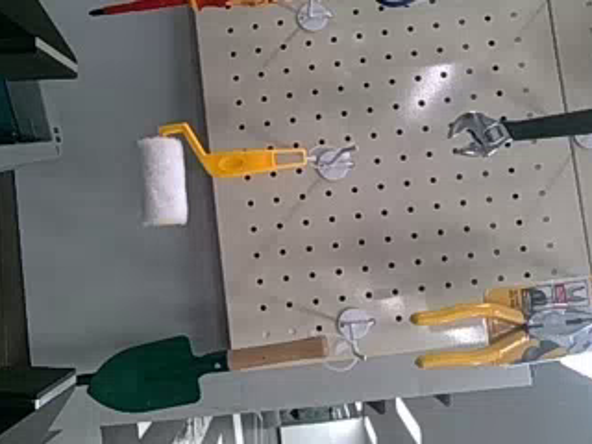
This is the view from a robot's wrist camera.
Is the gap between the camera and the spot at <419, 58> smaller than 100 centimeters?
Yes
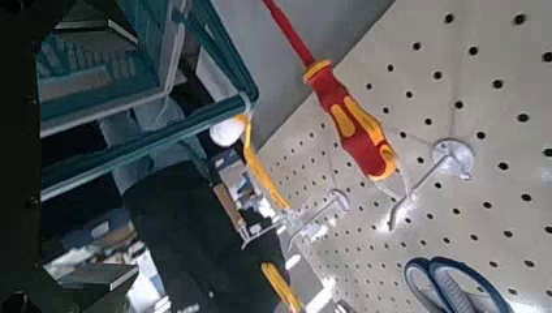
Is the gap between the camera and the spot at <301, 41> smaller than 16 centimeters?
No
